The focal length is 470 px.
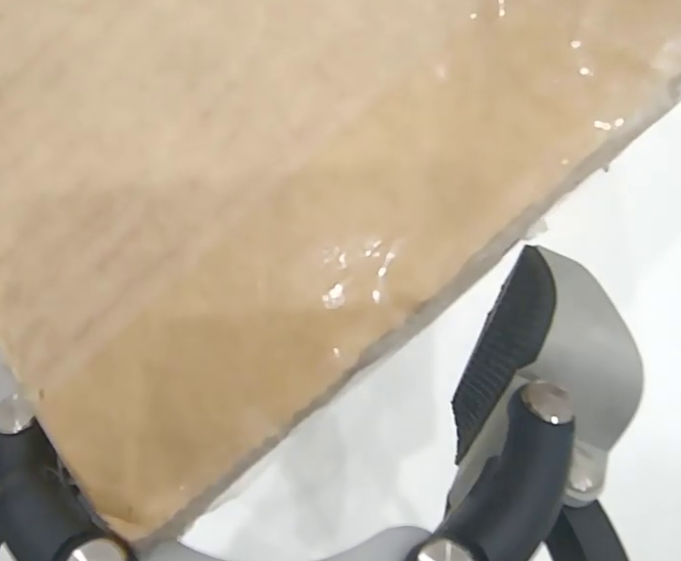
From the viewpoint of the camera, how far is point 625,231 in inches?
9.86

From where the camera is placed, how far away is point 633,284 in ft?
0.80

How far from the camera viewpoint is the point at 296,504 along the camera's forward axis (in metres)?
0.22

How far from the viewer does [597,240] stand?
24.9 centimetres

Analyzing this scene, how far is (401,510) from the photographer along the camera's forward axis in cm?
22.5

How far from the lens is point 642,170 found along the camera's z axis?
0.844ft

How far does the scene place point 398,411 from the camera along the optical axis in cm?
23.3

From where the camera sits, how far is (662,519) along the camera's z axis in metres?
0.23

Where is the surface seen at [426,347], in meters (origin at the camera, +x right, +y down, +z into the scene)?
(0.039, 0.035, 0.239)

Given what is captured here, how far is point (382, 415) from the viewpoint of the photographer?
9.14 inches
